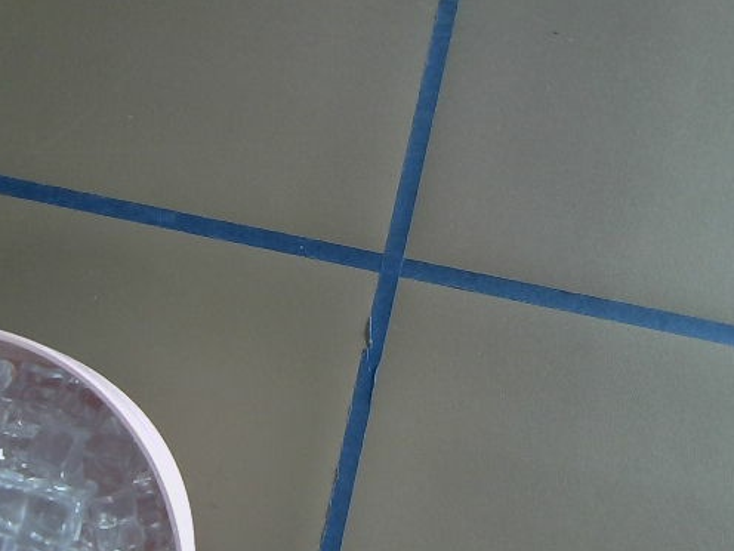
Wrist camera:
Estimate how far from the lens the surface at 73,139 is.
14.3 inches
Estimate how far from the lens the surface at 222,289 is.
14.0 inches
Estimate how far from the lens the surface at 264,8 is.
14.4 inches
Estimate how far from the lens the surface at 481,451 is.
13.5 inches
